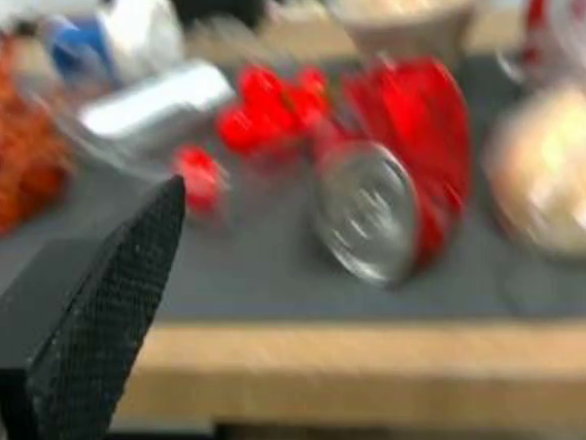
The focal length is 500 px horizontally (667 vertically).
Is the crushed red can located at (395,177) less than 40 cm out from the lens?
yes
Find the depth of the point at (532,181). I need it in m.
0.237 m
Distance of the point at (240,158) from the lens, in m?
0.366 m
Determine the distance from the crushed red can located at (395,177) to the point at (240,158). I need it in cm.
16.5 cm
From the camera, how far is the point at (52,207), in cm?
34.5 cm
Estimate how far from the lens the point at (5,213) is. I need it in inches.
12.6 in
